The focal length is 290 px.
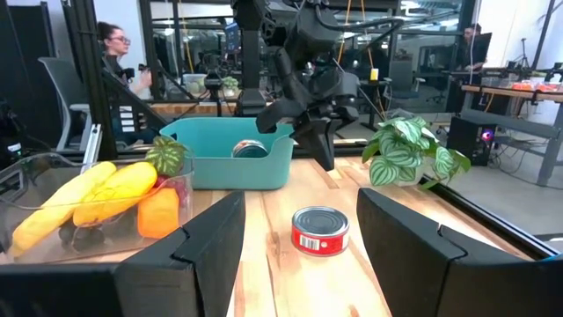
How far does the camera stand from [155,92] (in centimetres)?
190.1

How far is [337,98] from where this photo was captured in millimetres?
419

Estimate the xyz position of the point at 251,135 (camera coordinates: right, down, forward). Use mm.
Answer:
(-72, -54, 718)

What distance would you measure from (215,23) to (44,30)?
1.51 meters

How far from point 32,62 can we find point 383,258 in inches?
121.07

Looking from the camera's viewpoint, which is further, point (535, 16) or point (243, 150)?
point (535, 16)

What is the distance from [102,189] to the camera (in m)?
0.37

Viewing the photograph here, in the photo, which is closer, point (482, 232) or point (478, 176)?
point (482, 232)

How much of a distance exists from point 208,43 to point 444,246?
3.35 metres

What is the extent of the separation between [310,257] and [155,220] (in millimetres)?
221

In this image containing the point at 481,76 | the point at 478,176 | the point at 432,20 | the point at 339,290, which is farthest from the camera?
the point at 432,20

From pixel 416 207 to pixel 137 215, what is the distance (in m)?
0.47

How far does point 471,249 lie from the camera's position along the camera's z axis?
0.06 metres

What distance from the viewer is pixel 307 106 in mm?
417

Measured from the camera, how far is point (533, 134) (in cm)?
280.0

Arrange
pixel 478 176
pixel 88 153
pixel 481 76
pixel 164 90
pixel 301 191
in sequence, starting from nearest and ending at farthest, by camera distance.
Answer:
1. pixel 301 191
2. pixel 88 153
3. pixel 164 90
4. pixel 478 176
5. pixel 481 76

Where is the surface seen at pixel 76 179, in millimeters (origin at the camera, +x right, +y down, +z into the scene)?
(-284, 31, 396)

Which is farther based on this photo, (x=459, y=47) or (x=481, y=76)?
(x=459, y=47)

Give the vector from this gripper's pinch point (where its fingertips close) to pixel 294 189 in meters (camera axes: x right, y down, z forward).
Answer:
(0.019, 0.049, 0.487)

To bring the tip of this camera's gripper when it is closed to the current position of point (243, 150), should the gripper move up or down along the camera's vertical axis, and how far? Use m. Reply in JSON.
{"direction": "up", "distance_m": 0.033}

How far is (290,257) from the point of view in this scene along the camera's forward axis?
39.0 cm

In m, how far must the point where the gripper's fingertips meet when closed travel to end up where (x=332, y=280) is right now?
0.28

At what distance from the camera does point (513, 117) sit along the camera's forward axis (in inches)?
120.77

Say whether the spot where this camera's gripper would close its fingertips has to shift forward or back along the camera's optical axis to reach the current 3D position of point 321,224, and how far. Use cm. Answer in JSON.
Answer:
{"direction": "forward", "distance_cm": 30.4}

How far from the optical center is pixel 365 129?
191.99 inches

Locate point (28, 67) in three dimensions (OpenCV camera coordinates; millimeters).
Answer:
(-2003, -712, 2268)

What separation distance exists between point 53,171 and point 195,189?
0.24m
